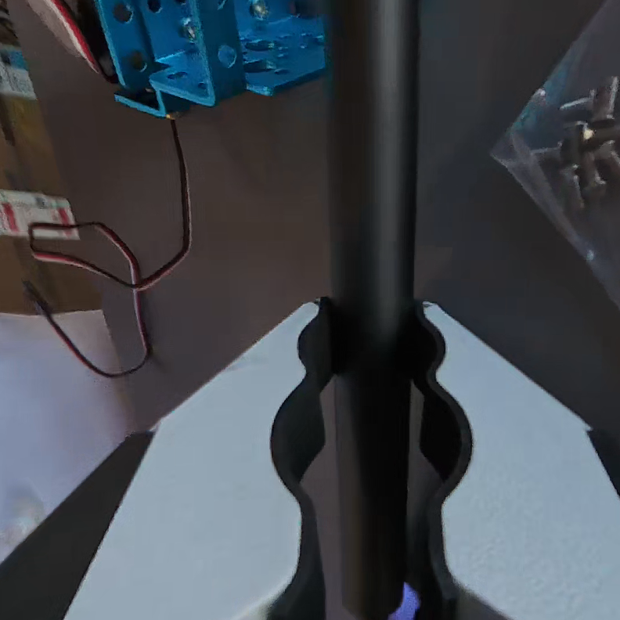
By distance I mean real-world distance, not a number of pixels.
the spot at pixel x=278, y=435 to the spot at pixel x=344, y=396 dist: 0.04m
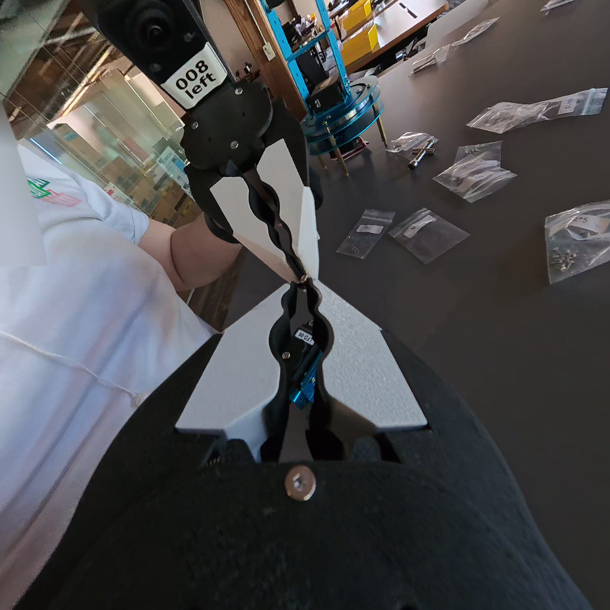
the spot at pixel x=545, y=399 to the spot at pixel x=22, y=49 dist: 4.97m
